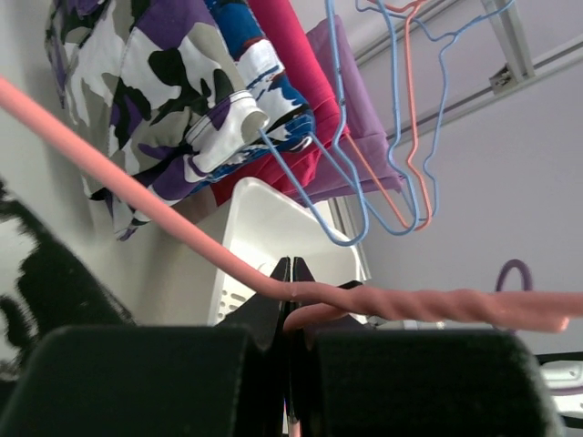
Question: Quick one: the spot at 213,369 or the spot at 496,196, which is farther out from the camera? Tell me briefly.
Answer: Looks like the spot at 496,196.

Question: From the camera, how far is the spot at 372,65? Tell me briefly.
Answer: Close to 0.964 metres.

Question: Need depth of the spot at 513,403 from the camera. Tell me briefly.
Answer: Approximately 0.030 metres.

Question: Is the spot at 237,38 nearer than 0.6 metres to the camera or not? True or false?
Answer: True.

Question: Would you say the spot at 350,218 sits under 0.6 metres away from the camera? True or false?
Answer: False.

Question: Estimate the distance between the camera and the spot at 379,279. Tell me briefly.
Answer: Roughly 0.975 metres from the viewpoint.

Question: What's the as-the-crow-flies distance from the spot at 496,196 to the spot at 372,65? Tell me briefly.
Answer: Approximately 0.477 metres.

